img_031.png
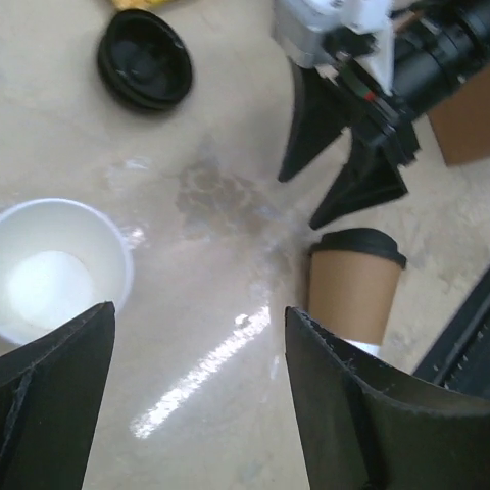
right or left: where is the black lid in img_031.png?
left
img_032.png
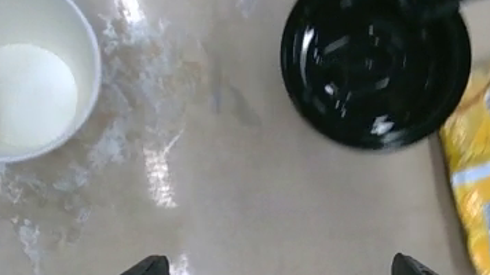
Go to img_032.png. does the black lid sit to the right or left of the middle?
right
